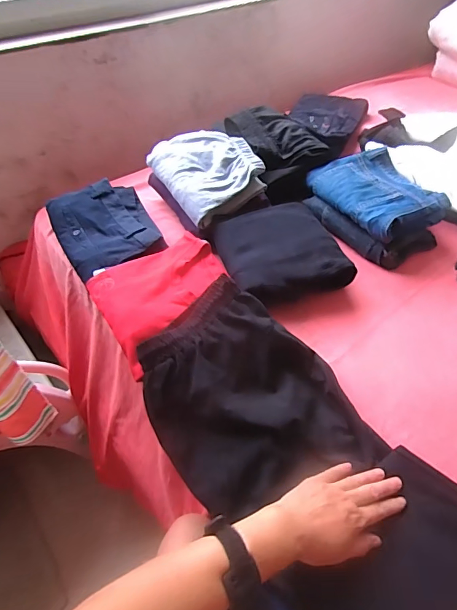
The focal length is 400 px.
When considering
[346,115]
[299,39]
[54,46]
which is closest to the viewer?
[54,46]

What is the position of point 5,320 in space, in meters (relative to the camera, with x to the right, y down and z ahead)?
(-0.545, 0.037, 0.986)

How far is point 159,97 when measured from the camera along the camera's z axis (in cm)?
111.0

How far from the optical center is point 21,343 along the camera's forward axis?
95.6 centimetres

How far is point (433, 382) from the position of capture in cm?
62.1

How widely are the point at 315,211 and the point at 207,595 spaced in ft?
2.365

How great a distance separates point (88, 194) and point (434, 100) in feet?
3.659

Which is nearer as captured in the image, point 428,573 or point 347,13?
point 428,573

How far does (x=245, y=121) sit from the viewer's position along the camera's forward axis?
90.3 cm

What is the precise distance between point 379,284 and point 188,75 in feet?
2.634

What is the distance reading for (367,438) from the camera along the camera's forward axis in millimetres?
553

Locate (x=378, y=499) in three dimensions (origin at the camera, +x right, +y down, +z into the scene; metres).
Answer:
(0.177, 0.229, 0.476)

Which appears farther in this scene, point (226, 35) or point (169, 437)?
point (226, 35)

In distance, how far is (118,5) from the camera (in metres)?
0.975

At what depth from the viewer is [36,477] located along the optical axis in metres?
0.988

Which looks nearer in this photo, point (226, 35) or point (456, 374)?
point (456, 374)

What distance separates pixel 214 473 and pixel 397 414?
0.280 meters

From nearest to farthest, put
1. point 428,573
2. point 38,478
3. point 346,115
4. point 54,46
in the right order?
1. point 428,573
2. point 54,46
3. point 38,478
4. point 346,115

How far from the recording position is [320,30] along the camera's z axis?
1390 millimetres

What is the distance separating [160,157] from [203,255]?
25.6 cm

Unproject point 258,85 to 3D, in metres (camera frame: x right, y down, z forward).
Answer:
(0.097, -0.700, 1.286)

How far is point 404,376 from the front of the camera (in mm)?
633

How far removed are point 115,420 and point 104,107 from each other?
77.4 cm
